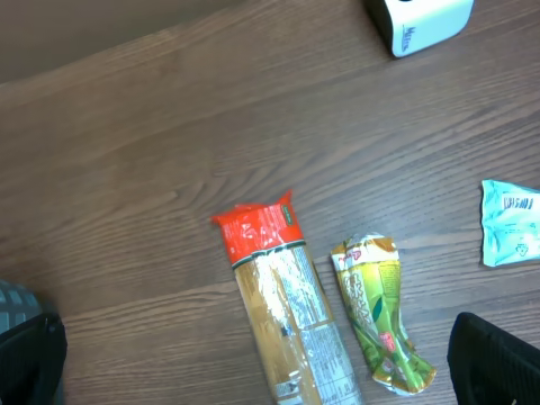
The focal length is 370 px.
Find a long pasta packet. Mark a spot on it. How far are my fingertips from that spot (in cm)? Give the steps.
Where the fingertips would meet: pixel (247, 333), depth ~ 9.5 cm
Long pasta packet: pixel (303, 353), depth ~ 33.5 cm
Forward = object depth - fingertip depth = 33.5 - 9.5 = 24.0 cm
Right of the fingertips ~ 4.8 cm
Down from the fingertips ~ 10.4 cm
Straight-line distance = sqrt(forward**2 + right**2 + down**2) = sqrt(24.0**2 + 4.8**2 + 10.4**2) = 26.6 cm
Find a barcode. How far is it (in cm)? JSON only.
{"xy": [521, 203], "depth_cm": 36.2}
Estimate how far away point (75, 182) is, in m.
0.50
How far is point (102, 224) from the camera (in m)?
0.47
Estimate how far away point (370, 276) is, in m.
0.32
